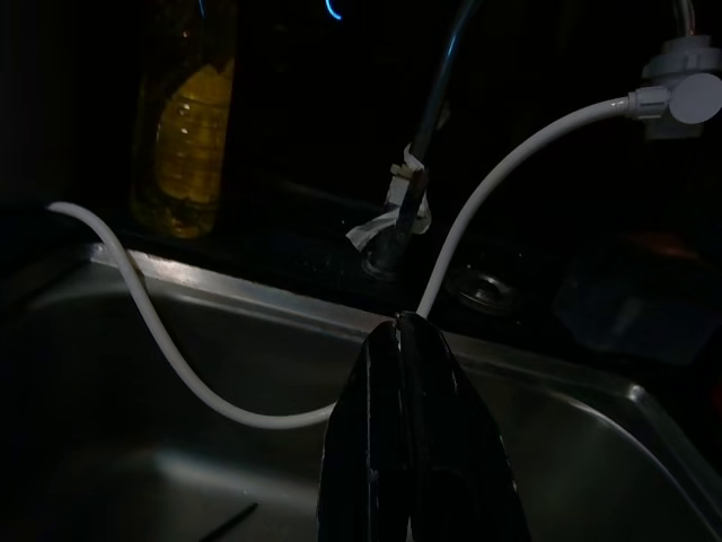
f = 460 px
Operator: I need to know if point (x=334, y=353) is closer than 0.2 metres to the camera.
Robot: No.
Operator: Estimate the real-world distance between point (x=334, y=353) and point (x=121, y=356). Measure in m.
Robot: I get 0.178 metres.
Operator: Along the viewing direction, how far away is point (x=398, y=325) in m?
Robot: It's roughly 0.100 metres from the lens.
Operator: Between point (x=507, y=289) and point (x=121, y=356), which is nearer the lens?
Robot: Point (x=121, y=356), I think.
